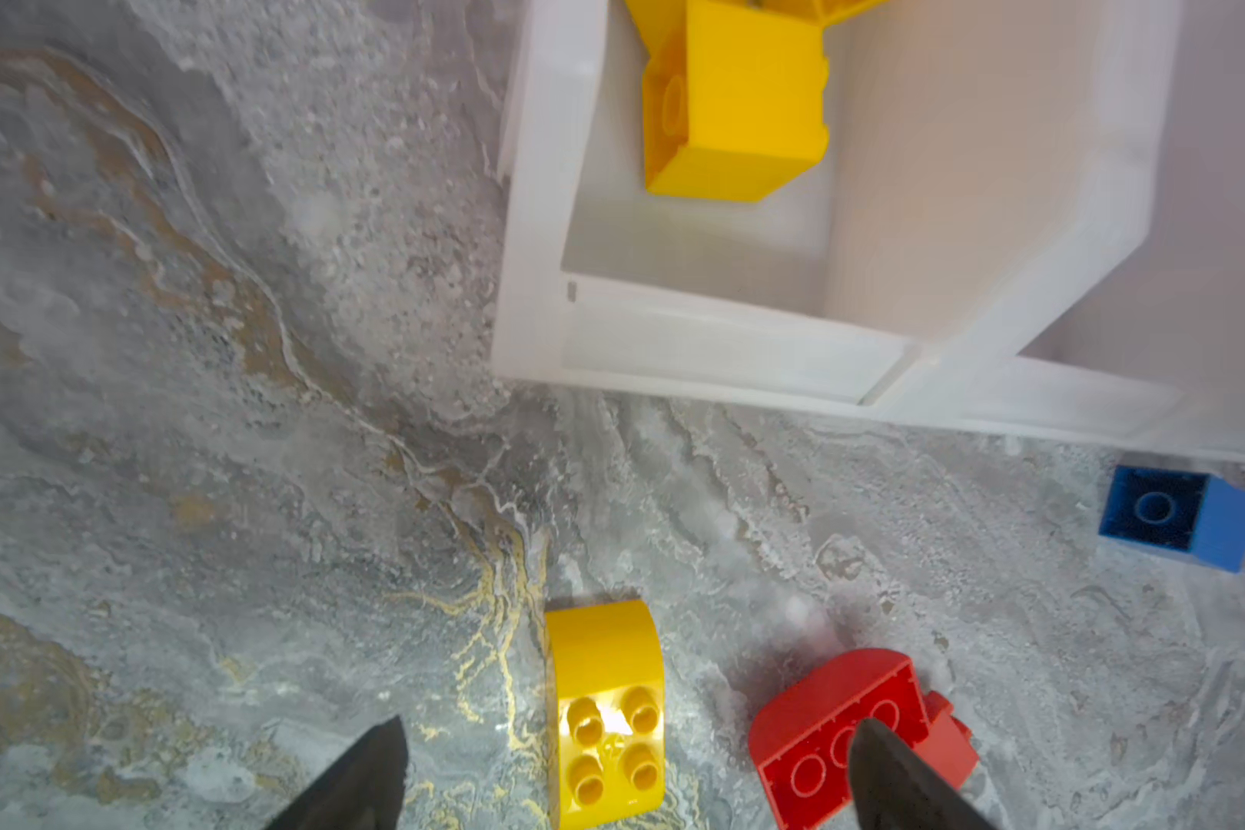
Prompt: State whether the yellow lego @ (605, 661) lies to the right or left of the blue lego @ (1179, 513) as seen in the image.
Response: left

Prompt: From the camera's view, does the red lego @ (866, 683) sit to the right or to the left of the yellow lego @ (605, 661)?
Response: right

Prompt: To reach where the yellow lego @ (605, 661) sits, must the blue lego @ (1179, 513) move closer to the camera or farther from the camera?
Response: closer

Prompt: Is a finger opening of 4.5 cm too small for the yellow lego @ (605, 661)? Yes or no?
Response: no

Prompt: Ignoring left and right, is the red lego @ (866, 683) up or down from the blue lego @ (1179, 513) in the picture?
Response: down

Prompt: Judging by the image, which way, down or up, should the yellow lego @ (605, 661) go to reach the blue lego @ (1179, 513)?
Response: up

